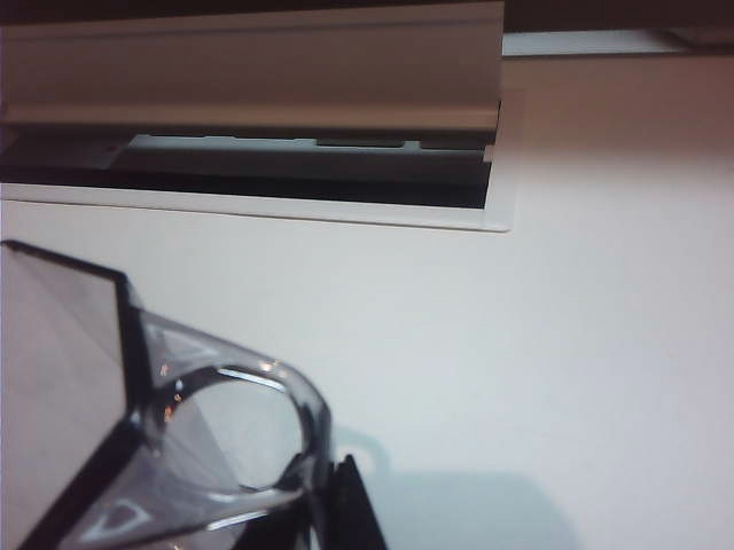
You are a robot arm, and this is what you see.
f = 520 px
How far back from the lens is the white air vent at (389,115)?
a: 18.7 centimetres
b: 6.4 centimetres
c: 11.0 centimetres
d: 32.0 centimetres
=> d
